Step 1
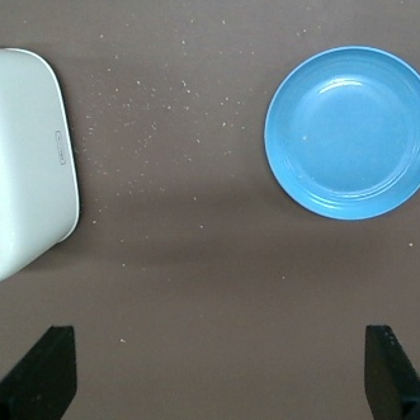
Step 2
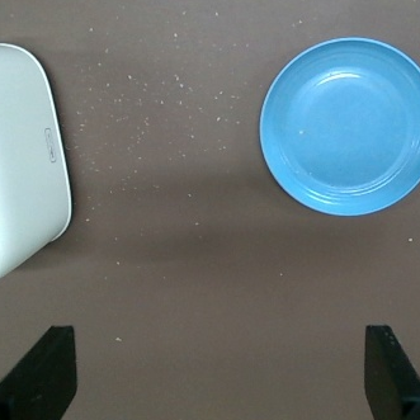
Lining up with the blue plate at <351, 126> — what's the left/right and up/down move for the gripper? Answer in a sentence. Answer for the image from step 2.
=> In the plane perpendicular to the gripper's axis, the tool must move to align with the blue plate at <351, 126> by 12.0 centimeters right and 5.4 centimeters up.
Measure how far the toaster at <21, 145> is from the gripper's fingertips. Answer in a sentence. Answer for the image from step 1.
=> The straight-line distance between the gripper tips and the toaster at <21, 145> is 36.4 centimeters.
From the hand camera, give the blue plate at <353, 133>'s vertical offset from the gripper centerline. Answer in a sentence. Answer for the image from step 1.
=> The TCP, moving up or down in the tool frame to center on the blue plate at <353, 133>, needs to go 4.5 centimeters up.
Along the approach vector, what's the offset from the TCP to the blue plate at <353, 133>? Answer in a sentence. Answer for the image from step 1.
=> Moving straight along its axis, the tool tip reaches the level of the blue plate at <353, 133> after 41.5 centimeters.
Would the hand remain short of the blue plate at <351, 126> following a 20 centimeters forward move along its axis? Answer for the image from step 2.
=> yes
